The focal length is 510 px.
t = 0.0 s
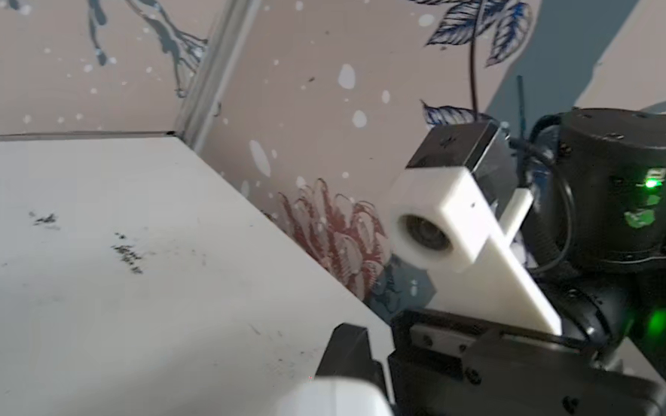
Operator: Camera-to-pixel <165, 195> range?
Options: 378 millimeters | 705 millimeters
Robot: 705 millimeters
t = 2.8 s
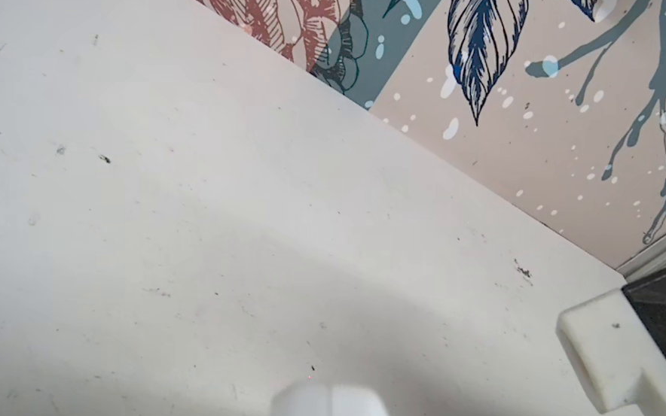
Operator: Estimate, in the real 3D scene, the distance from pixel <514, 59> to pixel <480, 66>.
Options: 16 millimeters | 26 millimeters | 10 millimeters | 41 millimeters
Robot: 41 millimeters
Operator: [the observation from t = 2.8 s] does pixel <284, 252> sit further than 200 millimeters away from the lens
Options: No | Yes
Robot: Yes
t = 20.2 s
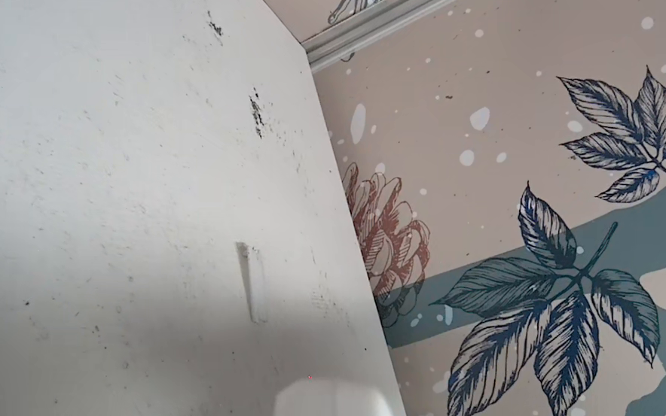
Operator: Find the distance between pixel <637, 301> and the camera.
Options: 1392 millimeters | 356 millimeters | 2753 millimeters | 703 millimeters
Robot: 703 millimeters
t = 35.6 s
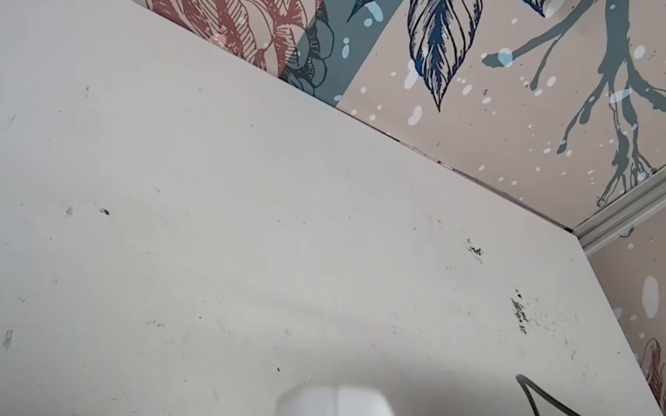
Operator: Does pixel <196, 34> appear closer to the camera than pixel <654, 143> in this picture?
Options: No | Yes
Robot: Yes
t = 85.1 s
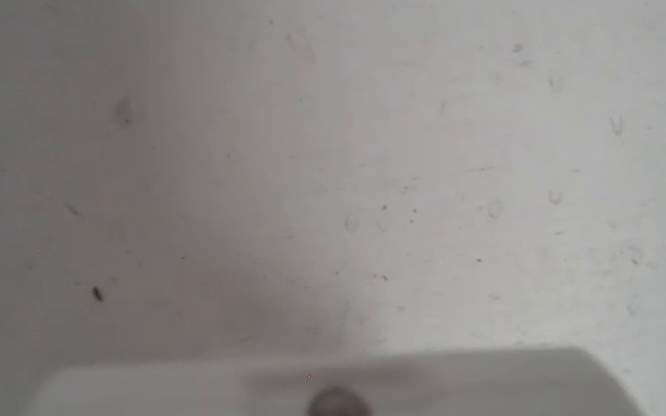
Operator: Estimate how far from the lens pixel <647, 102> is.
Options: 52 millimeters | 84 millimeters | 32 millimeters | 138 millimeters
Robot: 138 millimeters
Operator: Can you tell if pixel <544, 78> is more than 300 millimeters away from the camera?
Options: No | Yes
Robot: No
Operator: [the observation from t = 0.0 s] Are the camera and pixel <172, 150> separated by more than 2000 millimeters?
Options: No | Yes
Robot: No
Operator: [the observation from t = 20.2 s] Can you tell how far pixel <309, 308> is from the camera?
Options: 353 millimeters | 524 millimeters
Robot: 524 millimeters
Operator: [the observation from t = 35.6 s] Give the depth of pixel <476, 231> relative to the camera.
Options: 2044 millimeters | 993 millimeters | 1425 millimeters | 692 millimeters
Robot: 692 millimeters
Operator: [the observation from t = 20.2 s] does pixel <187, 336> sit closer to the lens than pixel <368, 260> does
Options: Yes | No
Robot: Yes
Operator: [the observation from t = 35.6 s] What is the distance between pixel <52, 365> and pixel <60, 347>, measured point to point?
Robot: 11 millimeters
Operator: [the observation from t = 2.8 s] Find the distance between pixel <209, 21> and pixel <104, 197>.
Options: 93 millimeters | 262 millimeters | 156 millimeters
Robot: 262 millimeters
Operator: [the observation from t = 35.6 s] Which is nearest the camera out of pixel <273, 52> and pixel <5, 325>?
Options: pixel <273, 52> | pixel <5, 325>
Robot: pixel <5, 325>
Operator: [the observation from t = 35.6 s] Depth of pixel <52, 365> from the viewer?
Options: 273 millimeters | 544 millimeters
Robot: 273 millimeters
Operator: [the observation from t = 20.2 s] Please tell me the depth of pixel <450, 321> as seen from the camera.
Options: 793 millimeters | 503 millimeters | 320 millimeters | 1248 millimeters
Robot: 793 millimeters
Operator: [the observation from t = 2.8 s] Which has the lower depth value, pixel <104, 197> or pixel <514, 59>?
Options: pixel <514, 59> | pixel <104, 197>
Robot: pixel <104, 197>
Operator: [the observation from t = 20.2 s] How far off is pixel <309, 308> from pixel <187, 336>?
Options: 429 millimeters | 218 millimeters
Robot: 218 millimeters
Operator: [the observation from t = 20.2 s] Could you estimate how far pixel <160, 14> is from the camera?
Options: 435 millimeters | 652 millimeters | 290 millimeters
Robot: 435 millimeters
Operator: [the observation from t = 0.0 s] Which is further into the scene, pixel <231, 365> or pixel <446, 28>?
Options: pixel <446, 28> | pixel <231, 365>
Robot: pixel <446, 28>
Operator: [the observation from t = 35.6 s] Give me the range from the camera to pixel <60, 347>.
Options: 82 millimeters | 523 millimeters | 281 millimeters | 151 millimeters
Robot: 281 millimeters
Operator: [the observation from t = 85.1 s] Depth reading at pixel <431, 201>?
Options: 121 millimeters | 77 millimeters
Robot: 121 millimeters
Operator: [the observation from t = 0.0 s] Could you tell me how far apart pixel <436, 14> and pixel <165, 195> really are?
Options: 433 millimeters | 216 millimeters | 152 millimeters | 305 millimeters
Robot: 433 millimeters
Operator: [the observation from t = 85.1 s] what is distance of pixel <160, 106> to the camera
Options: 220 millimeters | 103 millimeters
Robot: 103 millimeters
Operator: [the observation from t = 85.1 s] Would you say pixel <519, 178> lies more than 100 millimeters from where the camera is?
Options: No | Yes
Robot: Yes
